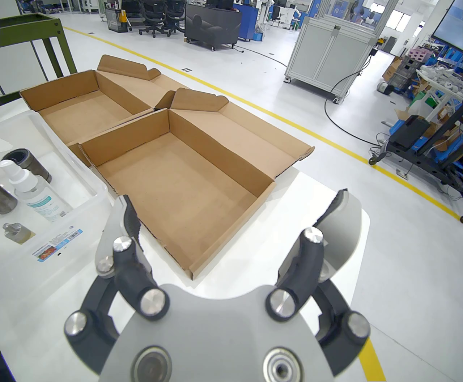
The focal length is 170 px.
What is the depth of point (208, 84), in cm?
218.2
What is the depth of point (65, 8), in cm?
408.3
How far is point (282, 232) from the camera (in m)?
0.335
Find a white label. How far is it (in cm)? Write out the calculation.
Location: (47, 203)
Opposite edges: (39, 213), (58, 196)
Size in the image = √((58 − 39)² + (213 − 196)²) = 25 px
Actual size ≈ 3.6 cm
Depth = focal length × actual size ÷ size in the image = 170 × 3.6 ÷ 25 = 24.5 cm
